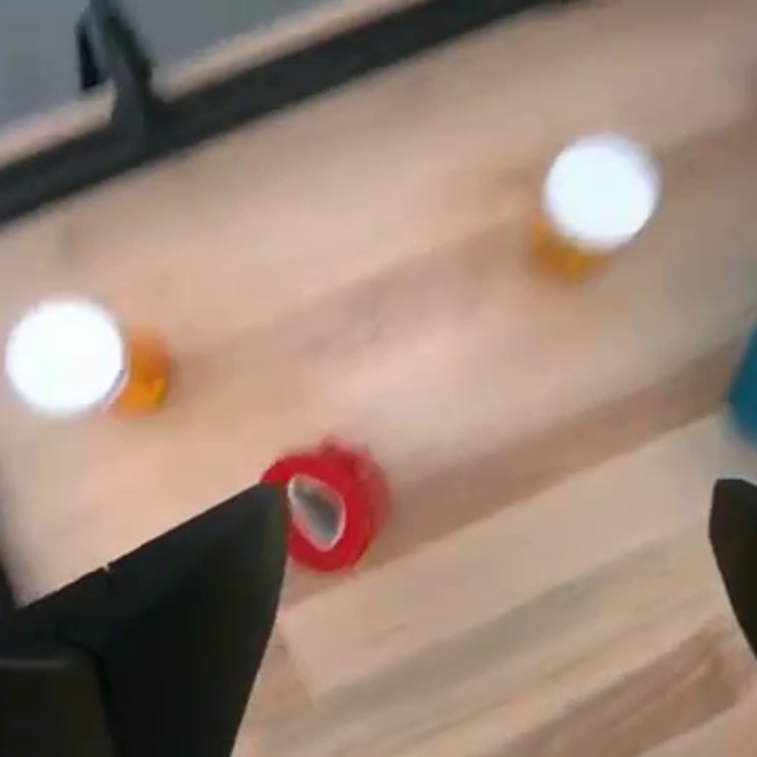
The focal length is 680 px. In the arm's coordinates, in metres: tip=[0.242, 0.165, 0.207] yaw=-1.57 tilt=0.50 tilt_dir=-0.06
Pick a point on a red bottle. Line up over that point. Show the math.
Red bottle: pixel (329, 501)
Going straight down, the gripper lands at: (456, 494)
Offset right in the picture: about -0.047 m
Offset up in the picture: about -0.002 m
Picture right, in the arm's axes = (cos(yaw), sin(yaw)) = (cos(-1.57), sin(-1.57)) = (0.001, -1.000)
Picture up, in the arm's axes = (-sin(yaw), cos(yaw)) = (1.000, 0.001)
Move = offset right * picture right + offset up * picture up = -0.047 * (0.001, -1.000) + (-0.002) * (1.000, 0.001) = (-0.002, 0.047) m
Target = tip + move = (0.242, 0.165) + (-0.002, 0.047) = (0.240, 0.212) m
Length of the move = sqrt((-0.002)^2 + 0.047^2) = 0.047 m
Already lined up (within 0.02 m)? 0.047 >= 0.02, so no
